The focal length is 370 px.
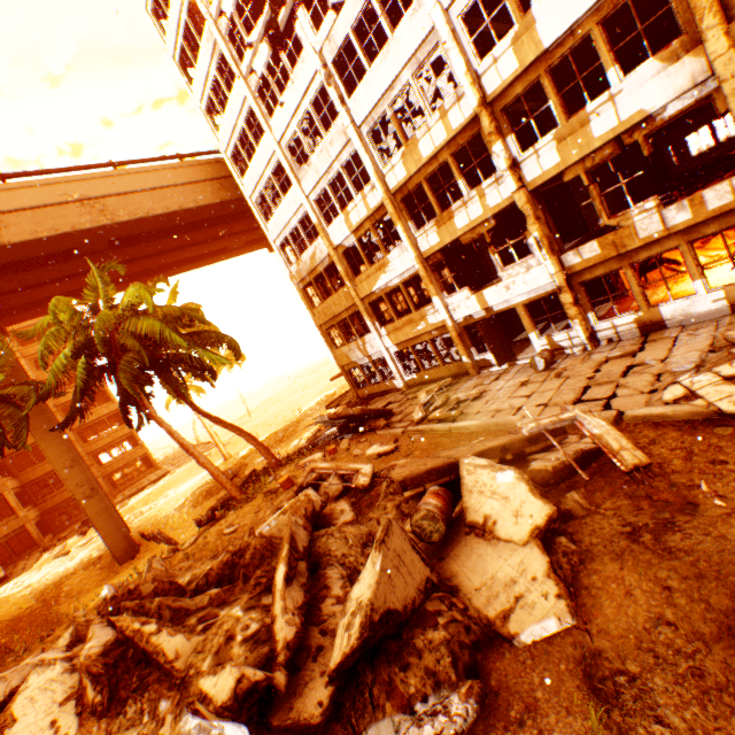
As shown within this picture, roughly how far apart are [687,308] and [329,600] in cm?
1213

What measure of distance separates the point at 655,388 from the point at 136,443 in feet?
175

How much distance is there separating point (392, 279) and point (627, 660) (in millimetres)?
16016

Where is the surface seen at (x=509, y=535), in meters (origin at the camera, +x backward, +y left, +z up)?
(-5.27, -2.03, -2.41)

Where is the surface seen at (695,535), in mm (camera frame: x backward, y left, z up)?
(-4500, -4015, -2060)

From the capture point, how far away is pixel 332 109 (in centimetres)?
1914

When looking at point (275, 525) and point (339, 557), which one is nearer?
point (339, 557)

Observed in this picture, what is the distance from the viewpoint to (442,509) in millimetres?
5660

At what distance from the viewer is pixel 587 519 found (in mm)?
5551

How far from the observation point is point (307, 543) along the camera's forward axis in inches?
239

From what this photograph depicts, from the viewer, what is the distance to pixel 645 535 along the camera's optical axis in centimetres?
479

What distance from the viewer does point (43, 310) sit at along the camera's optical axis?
2706 cm

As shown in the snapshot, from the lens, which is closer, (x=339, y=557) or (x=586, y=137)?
(x=339, y=557)

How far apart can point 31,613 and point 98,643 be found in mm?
19944

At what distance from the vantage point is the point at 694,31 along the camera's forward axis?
8.23 m

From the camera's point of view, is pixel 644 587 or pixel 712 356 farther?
pixel 712 356

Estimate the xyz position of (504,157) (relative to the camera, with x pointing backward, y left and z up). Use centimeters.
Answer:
(-1178, -440, 672)

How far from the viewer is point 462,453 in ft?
25.3

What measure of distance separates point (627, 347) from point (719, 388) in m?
4.30

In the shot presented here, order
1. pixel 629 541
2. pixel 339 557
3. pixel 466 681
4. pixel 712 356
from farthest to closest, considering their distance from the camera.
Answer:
pixel 712 356, pixel 339 557, pixel 629 541, pixel 466 681

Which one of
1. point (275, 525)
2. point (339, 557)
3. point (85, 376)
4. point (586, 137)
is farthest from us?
point (85, 376)

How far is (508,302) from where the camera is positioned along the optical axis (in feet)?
46.8

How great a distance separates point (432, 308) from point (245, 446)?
72.6 feet
